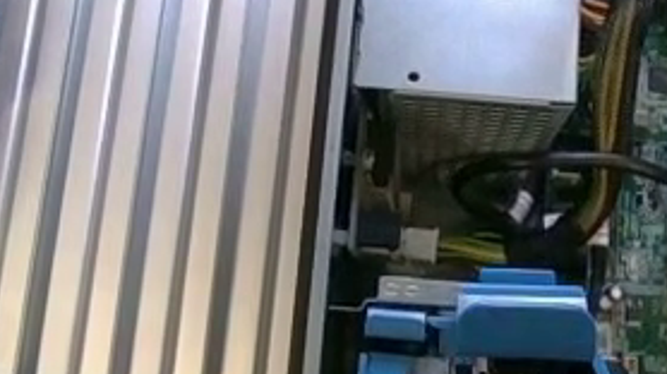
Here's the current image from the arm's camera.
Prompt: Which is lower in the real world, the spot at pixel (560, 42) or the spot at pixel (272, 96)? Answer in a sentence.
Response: Of the spot at pixel (560, 42) and the spot at pixel (272, 96), the spot at pixel (272, 96) is lower.

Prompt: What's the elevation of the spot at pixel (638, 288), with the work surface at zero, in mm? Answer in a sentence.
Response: The spot at pixel (638, 288) is 17 mm above the work surface.

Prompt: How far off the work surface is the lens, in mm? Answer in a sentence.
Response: The camera is 423 mm above the work surface.

